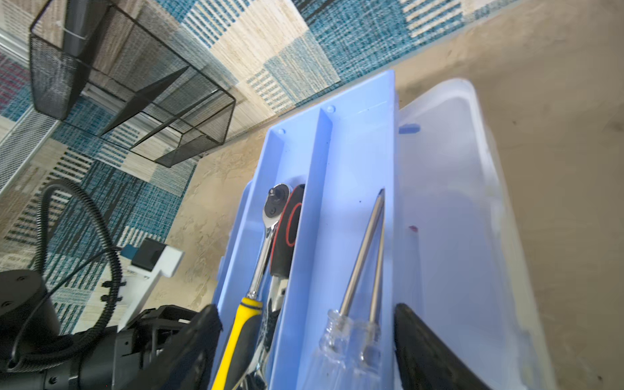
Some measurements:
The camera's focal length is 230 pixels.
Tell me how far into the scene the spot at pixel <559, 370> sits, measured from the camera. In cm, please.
The spot at pixel <559, 370> has a depth from the camera of 15.9 centimeters.
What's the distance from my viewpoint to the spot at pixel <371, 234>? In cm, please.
The spot at pixel <371, 234> sits 14.8 centimeters from the camera.
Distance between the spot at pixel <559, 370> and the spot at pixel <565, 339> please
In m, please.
distance from the spot at pixel <559, 370> to the spot at pixel <565, 339> is roughly 0.019 meters
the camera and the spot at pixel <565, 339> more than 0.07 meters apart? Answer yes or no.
yes
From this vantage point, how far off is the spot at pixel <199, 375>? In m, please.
The estimated depth of the spot at pixel <199, 375> from the camera is 0.081 meters.
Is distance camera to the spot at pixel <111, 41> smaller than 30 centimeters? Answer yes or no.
no
